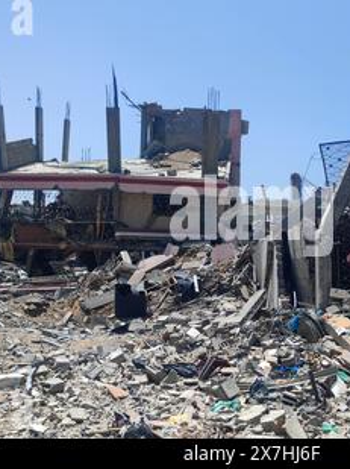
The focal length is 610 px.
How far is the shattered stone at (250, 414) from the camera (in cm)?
593.6
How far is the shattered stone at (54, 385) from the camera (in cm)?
681.2
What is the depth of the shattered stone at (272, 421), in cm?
571.1
